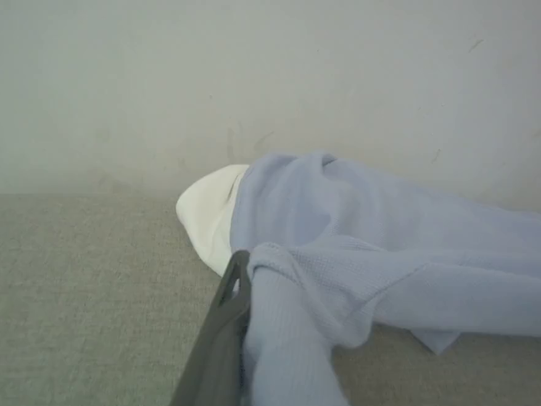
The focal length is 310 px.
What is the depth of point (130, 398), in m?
0.147
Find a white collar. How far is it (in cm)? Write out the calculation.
Location: (206, 212)
Endpoints: (175, 208), (230, 219)
Span in pixels = √((230 − 175)² + (219 − 208)²) = 56 px
Actual span ≈ 4.2 cm
Depth = focal length × actual span ÷ span in pixels = 310 × 4.2 ÷ 56 = 23.2 cm
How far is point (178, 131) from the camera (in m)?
0.378
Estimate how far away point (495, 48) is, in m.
0.293
